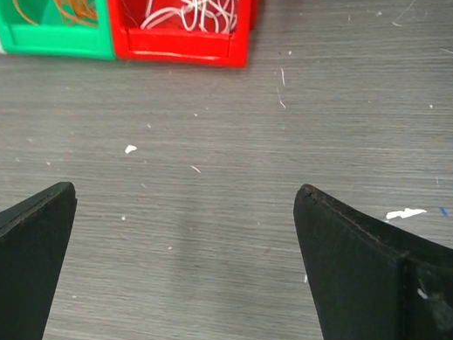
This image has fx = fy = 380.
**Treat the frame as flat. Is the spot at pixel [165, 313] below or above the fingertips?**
Below.

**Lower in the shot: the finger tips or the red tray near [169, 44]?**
The finger tips.

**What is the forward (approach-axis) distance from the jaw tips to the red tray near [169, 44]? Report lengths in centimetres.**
19.5 cm.

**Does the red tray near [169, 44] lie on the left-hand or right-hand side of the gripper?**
Left.

